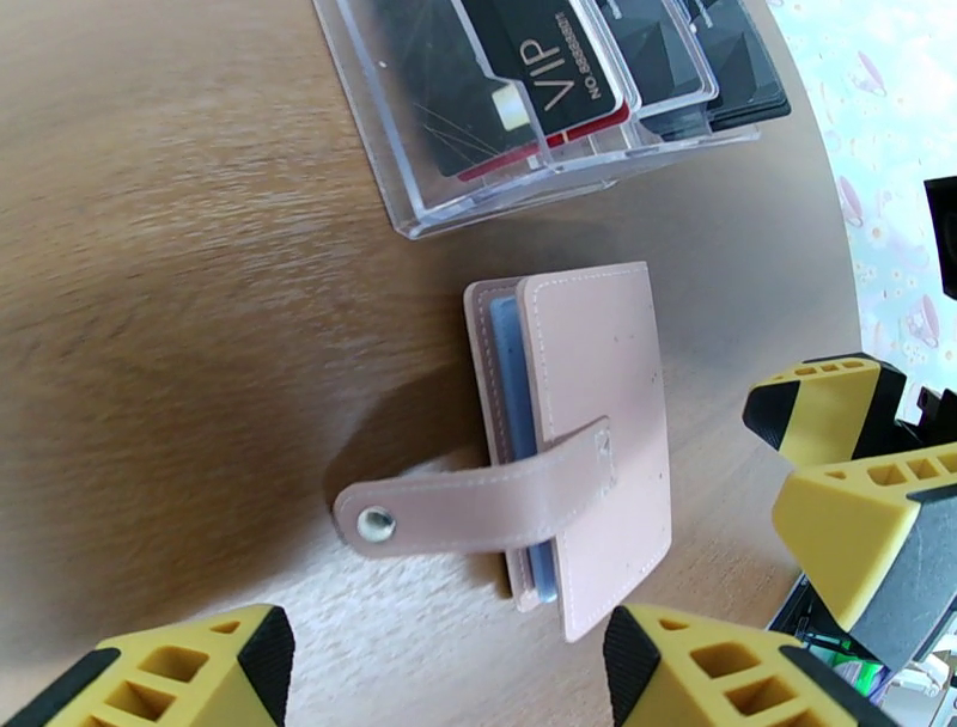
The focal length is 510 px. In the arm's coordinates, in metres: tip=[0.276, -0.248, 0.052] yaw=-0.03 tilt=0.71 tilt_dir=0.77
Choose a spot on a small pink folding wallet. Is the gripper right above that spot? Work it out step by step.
Small pink folding wallet: pixel (573, 495)
Going straight down, the gripper lands at: (378, 556)
Error right in the picture: about 0.036 m
Error up in the picture: about 0.019 m
Picture right, in the arm's axes = (cos(yaw), sin(yaw)) = (cos(-0.03), sin(-0.03)) = (1.000, -0.030)
Picture up, in the arm's axes = (-sin(yaw), cos(yaw)) = (0.030, 1.000)
Move = error right * picture right + error up * picture up = 0.036 * (1.000, -0.030) + 0.019 * (0.030, 1.000) = (0.037, 0.018) m
New position = tip + move = (0.276, -0.248) + (0.037, 0.018) = (0.313, -0.230) m
Distance to move = sqrt(0.037^2 + 0.018^2) = 0.041 m
Lined up (within 0.02 m)? 0.041 >= 0.02, so no
